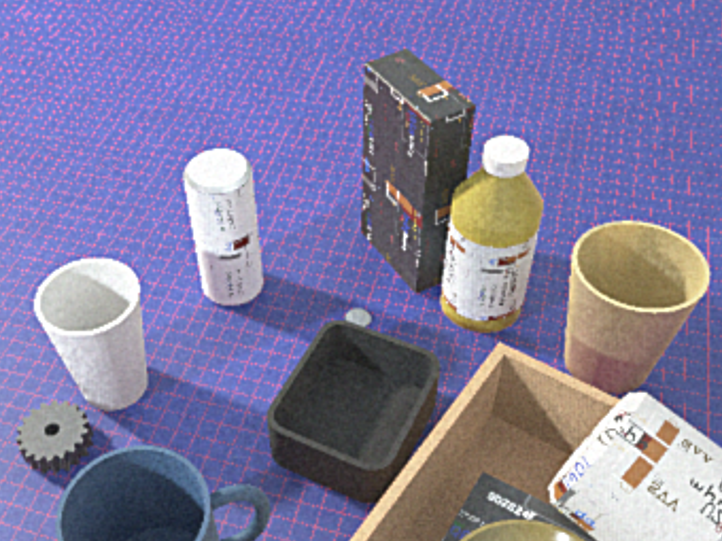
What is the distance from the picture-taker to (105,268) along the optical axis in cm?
63.8

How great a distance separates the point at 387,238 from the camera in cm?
76.6

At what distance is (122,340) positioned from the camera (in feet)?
2.00

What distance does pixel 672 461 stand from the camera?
50.1 centimetres

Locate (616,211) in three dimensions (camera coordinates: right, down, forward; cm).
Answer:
(22.9, -5.4, 83.5)

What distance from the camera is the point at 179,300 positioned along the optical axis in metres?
0.75

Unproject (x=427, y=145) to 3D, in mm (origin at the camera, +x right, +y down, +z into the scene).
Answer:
(46, -90, 645)

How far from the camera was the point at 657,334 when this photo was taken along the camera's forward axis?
626 mm

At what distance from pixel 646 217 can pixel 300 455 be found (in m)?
0.41

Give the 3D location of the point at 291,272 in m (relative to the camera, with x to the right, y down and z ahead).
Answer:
(-0.063, 0.002, 0.776)

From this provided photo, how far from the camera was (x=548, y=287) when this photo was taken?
76.7 cm

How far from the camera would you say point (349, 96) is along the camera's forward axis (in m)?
0.96

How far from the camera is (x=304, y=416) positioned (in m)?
0.66
